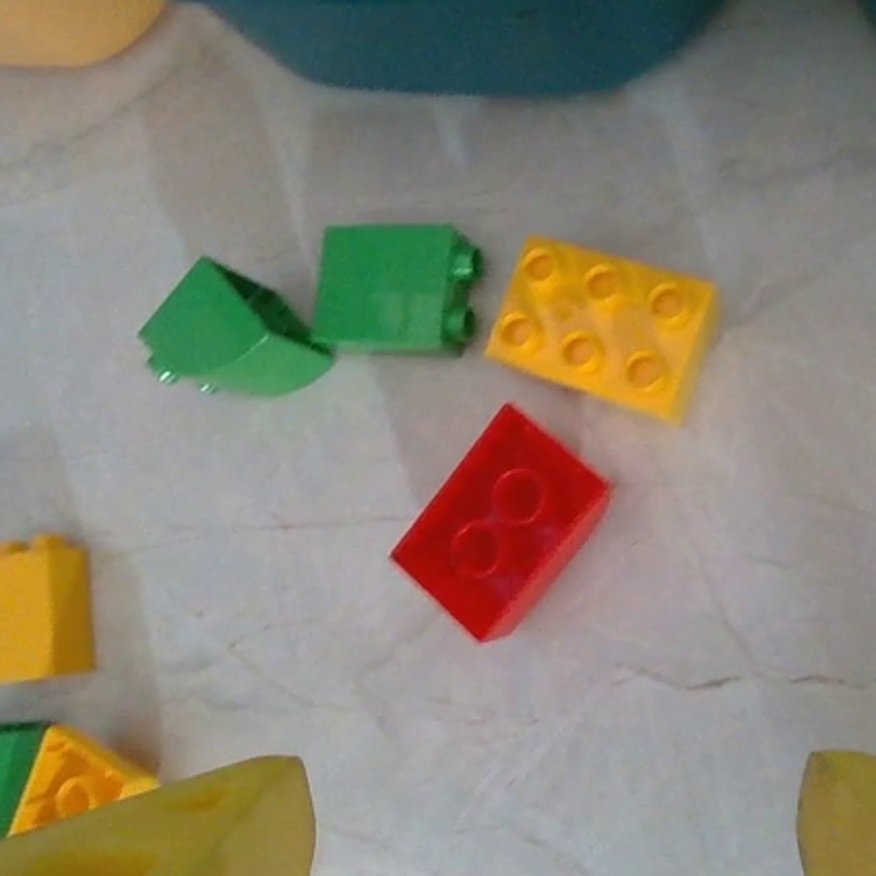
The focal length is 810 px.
With pixel x growing to the right, is the x of the green brick near 395,282 minus the x of the yellow brick near 612,327 positive or negative? Answer: negative
Looking at this photo, which side of the yellow brick near 612,327 holds the green brick near 395,282, left or right? Answer: left
